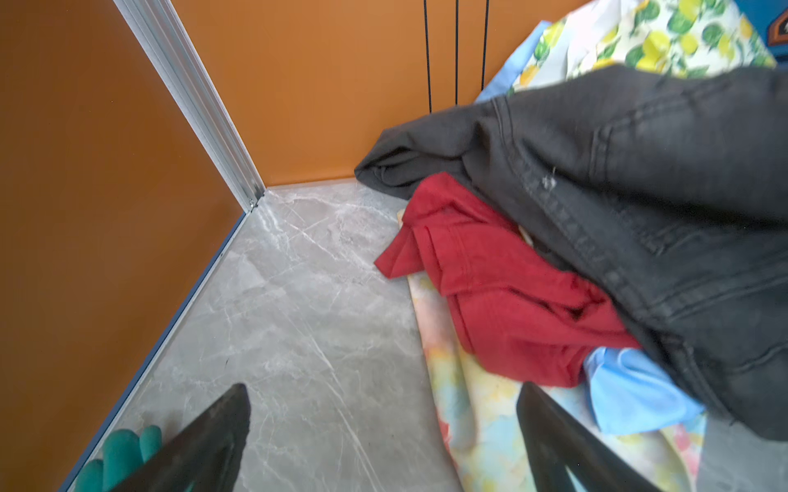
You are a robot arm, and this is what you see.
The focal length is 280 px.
> Going by the picture, should the dark grey denim garment near 636,166 be shifted left or right to make it less off-centre?
[A] left
[B] right
[A] left
> With the gripper at the image centre, which of its sides is more likely to bump the dark grey denim garment near 636,166, left or right?
[A] right
[B] left
[A] right
